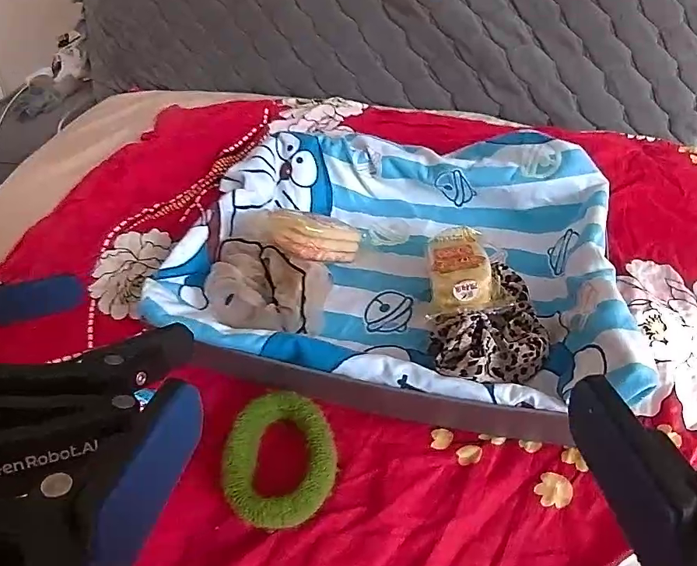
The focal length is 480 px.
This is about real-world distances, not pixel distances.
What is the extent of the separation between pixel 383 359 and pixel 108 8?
77.6cm

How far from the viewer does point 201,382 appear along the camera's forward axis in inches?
12.40

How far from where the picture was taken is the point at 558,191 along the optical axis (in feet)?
1.149

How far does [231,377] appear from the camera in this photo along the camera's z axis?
31.5 cm

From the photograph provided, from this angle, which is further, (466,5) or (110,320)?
(466,5)

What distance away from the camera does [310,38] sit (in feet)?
1.961

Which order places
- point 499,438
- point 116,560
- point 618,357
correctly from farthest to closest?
point 499,438 → point 618,357 → point 116,560

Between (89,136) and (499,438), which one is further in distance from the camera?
(89,136)

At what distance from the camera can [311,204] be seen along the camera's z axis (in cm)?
42.8

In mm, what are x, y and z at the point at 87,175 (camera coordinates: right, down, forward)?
(-315, -121, 500)

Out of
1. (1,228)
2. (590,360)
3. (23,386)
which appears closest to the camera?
(23,386)

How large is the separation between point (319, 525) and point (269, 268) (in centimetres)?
18.2

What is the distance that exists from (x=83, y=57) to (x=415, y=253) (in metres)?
0.789

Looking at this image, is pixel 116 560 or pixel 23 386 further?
pixel 23 386

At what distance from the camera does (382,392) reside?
0.860 ft

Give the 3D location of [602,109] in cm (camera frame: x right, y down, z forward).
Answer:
(32.6, -22.2, 52.4)

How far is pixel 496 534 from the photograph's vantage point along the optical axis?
219 millimetres

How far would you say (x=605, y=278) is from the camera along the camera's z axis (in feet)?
0.852

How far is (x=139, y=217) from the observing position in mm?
429

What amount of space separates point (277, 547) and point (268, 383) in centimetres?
10.8

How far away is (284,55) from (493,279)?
497 mm

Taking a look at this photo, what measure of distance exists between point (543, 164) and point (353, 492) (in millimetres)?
285

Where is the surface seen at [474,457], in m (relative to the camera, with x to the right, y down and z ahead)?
(0.070, 0.101, 0.254)
